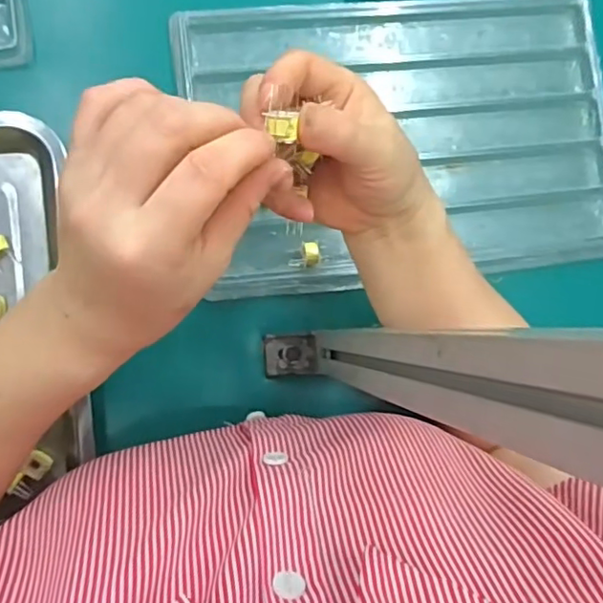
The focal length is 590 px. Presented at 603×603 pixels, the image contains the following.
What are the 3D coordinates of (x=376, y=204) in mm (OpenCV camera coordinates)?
(37, -48, 292)

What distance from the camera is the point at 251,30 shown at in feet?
1.417

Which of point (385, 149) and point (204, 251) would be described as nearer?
point (204, 251)

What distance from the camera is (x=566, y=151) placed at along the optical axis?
1.517ft

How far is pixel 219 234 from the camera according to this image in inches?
9.29

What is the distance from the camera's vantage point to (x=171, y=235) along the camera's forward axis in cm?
20.0

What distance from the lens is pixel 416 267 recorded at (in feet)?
1.049

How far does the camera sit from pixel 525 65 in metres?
0.468

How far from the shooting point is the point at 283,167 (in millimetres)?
236

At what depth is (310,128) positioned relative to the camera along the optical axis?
0.238m

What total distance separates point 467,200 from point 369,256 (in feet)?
0.524

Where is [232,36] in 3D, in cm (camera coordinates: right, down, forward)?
(-5.1, -19.8, 42.8)

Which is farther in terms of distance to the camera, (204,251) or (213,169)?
(204,251)

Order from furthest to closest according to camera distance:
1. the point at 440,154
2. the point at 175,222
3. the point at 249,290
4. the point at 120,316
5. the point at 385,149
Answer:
the point at 440,154 → the point at 249,290 → the point at 385,149 → the point at 120,316 → the point at 175,222

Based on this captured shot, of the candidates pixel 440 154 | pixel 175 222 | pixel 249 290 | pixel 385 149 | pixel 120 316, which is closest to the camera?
pixel 175 222

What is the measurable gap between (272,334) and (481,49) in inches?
11.12

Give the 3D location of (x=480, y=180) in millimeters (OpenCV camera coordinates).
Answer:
(137, -94, 456)

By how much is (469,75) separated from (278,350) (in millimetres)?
265

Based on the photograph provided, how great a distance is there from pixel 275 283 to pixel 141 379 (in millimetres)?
115

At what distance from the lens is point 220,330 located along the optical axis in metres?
0.421

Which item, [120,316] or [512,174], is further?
[512,174]

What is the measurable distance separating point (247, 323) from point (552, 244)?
240 mm

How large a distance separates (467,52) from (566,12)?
80 mm
